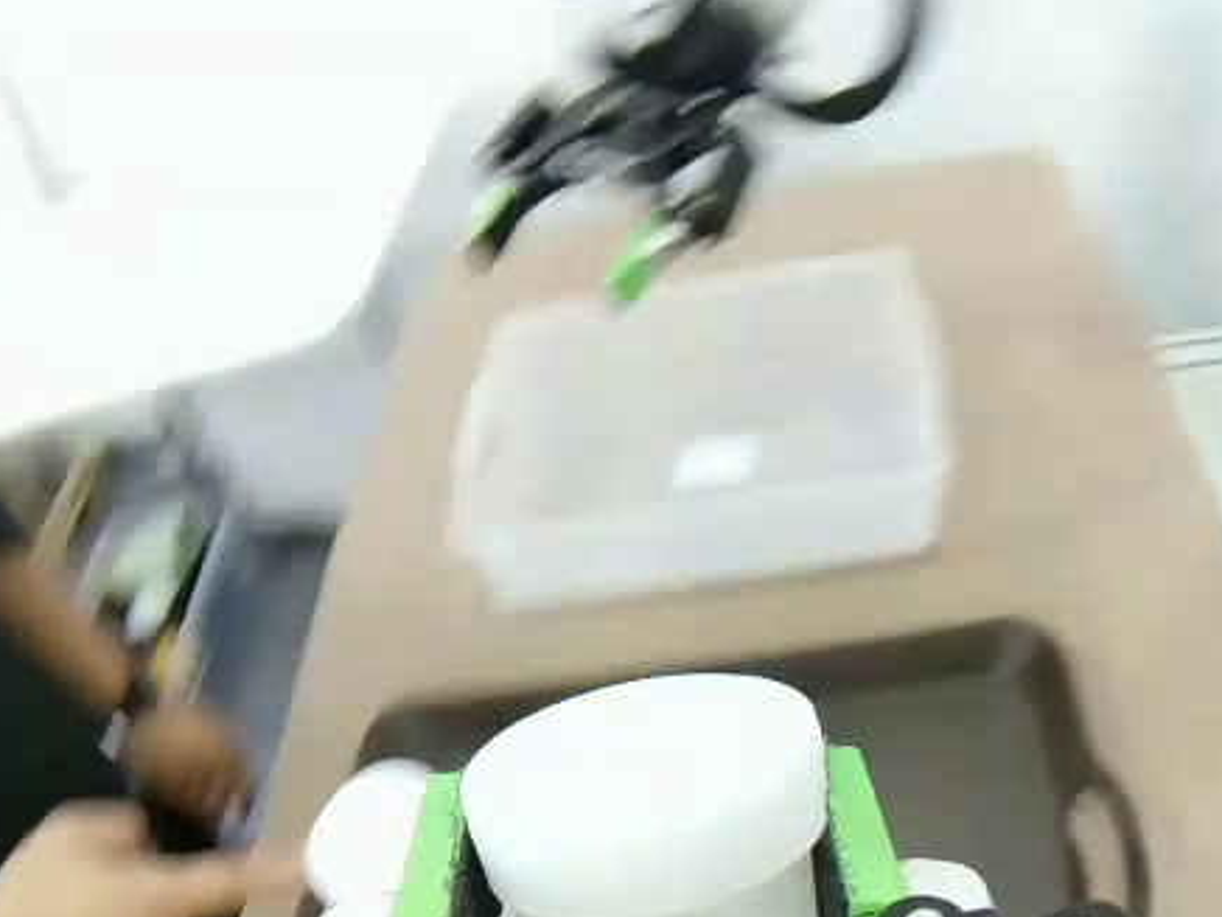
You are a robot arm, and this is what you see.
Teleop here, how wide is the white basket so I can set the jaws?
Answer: 30 centimeters
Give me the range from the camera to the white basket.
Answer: 68 centimeters
